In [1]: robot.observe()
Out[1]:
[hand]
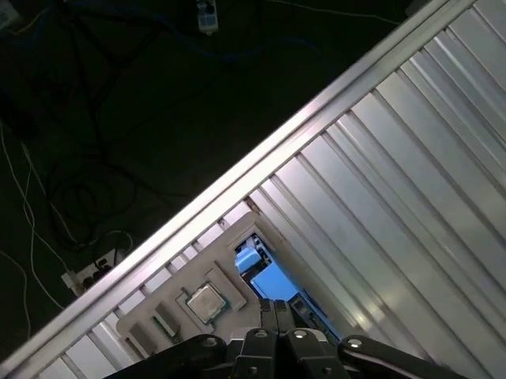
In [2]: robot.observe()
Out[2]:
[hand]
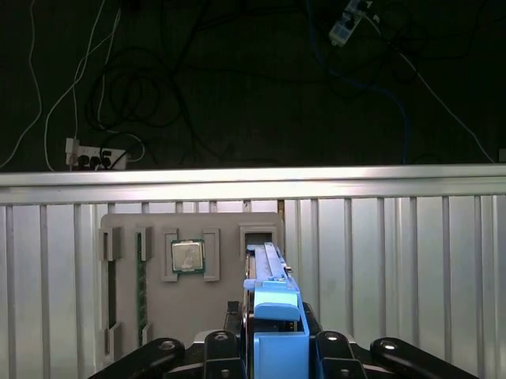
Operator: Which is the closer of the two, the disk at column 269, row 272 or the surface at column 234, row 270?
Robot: disk at column 269, row 272
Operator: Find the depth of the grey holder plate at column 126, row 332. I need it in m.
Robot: 0.355
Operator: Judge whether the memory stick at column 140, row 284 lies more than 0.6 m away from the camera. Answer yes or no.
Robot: no
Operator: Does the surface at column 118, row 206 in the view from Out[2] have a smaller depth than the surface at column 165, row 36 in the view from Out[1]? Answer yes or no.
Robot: yes
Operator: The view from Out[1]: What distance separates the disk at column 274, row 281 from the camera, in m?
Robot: 0.205
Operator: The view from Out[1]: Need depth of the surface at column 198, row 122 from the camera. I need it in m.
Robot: 1.200
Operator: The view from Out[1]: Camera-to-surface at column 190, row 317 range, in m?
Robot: 0.344
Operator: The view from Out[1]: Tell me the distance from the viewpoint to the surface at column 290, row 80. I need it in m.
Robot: 1.215
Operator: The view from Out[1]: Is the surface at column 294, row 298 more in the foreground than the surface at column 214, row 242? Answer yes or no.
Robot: yes
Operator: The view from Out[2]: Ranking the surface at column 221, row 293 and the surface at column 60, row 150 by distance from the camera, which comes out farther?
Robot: surface at column 60, row 150
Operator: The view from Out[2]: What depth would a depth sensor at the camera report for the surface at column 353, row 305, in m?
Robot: 0.371
